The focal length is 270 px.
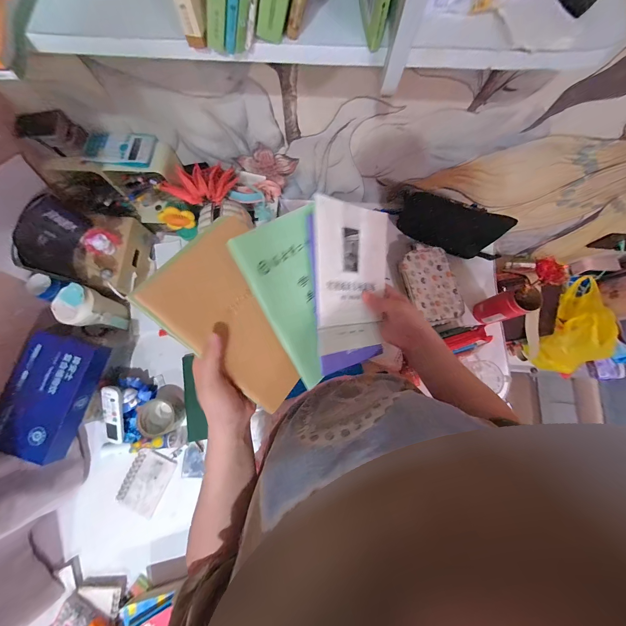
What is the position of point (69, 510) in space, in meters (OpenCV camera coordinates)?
(-0.560, 0.454, 0.613)

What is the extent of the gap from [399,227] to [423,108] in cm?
32.4

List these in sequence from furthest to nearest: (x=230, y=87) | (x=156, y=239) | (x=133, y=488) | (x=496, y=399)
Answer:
(x=156, y=239) > (x=133, y=488) > (x=230, y=87) > (x=496, y=399)

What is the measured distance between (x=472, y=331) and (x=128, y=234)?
0.90m

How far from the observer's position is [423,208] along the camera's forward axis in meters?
0.72

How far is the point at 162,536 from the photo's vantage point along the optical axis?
628 millimetres

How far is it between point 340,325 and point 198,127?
0.55 m

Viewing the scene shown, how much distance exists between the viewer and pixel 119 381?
25.02 inches

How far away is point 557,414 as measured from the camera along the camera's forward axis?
126.8 cm

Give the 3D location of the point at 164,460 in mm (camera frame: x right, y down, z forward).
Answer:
(-362, 361, 649)

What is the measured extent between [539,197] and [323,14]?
0.74 m

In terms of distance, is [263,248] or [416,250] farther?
[416,250]

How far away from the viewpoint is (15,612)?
1.806 ft

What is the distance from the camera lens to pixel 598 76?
43.7 centimetres

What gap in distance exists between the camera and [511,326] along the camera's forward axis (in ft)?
2.98

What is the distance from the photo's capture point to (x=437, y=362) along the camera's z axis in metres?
0.41

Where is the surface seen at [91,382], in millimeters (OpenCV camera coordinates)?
(-485, 153, 584)

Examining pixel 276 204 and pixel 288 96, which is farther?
pixel 276 204

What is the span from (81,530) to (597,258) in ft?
5.78

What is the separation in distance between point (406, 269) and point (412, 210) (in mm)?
176

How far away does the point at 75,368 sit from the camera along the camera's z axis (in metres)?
0.56

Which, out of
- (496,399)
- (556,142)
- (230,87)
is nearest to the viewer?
(496,399)

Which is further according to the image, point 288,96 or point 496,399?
point 288,96
